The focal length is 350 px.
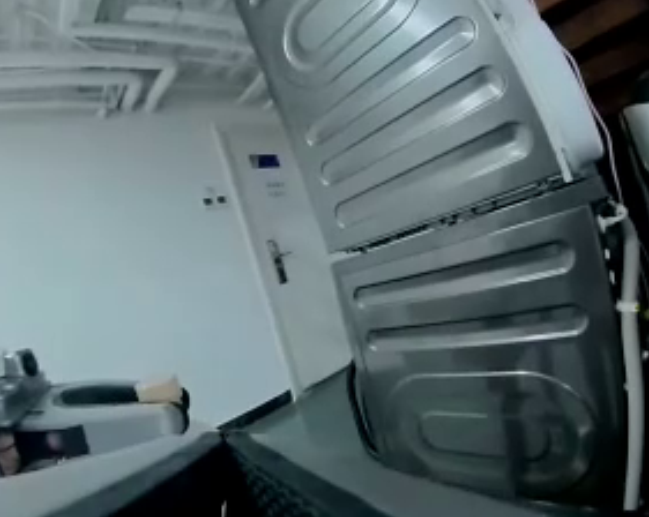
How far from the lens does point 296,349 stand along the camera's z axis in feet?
8.177

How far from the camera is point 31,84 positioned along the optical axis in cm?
129.7

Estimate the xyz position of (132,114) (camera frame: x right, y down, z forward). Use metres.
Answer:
(-1.225, -0.977, 1.953)

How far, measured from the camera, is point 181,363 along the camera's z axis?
6.174 ft

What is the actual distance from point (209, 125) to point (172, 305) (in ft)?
4.471

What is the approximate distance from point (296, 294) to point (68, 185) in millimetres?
1727

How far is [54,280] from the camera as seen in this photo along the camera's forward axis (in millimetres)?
1457

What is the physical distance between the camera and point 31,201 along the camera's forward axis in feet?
4.687

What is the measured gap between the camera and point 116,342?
163.8 cm

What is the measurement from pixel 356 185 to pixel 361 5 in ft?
1.145

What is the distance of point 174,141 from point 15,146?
103.3 centimetres

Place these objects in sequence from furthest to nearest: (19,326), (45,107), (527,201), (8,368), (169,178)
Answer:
(169,178) → (45,107) → (19,326) → (527,201) → (8,368)

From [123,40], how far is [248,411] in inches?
94.44

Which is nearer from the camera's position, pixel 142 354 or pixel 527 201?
pixel 527 201

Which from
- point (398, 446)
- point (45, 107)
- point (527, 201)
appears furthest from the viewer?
point (45, 107)

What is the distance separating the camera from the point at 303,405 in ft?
7.718

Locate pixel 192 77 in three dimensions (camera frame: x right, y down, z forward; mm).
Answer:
(-938, -1394, 2317)

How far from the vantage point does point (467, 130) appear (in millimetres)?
542

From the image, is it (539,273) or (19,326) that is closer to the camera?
(539,273)

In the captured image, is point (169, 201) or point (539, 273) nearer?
point (539, 273)

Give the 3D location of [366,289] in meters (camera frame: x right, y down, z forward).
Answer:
(0.087, 0.065, 0.740)

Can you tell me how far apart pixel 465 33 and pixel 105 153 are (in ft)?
6.653

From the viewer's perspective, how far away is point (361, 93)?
0.643 meters
